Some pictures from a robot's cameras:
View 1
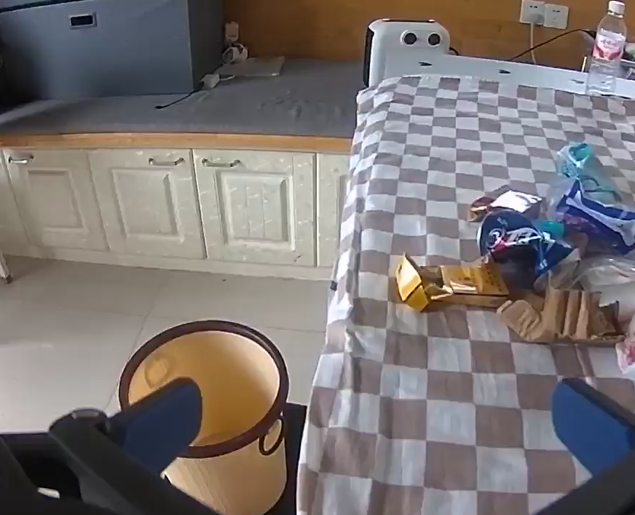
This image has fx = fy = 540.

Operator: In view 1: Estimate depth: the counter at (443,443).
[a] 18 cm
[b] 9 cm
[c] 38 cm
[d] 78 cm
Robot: [c]
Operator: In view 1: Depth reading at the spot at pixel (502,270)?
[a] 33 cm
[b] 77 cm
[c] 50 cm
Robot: [c]
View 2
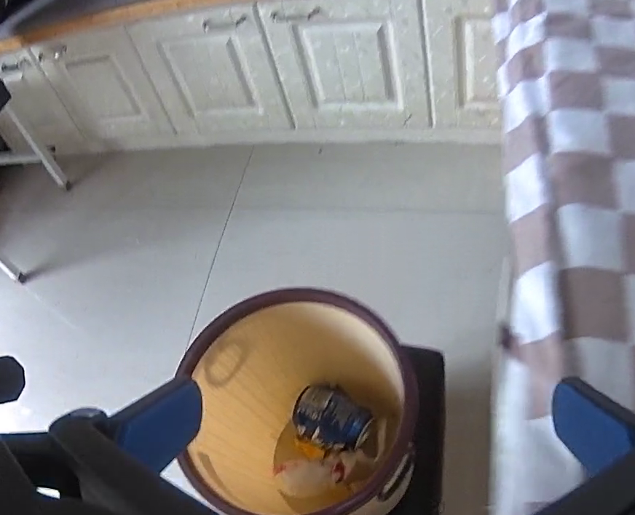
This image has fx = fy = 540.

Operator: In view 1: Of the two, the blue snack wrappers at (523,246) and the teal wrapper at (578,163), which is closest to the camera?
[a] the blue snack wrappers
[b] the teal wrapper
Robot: [a]
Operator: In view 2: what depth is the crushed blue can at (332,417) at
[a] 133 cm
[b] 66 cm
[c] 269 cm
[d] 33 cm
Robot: [b]
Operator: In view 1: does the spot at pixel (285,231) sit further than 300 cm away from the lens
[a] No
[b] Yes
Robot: [a]
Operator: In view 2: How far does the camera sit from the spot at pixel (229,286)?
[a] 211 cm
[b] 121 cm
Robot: [b]
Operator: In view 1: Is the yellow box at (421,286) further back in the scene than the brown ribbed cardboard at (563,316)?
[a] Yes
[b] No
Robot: [a]
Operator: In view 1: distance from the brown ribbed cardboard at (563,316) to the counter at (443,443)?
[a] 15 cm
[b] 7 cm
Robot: [a]
